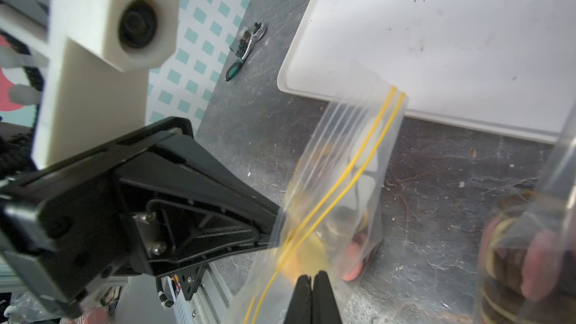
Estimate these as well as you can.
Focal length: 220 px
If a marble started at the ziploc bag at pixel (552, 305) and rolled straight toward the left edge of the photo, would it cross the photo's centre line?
yes
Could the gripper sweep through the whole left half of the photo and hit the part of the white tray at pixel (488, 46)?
no
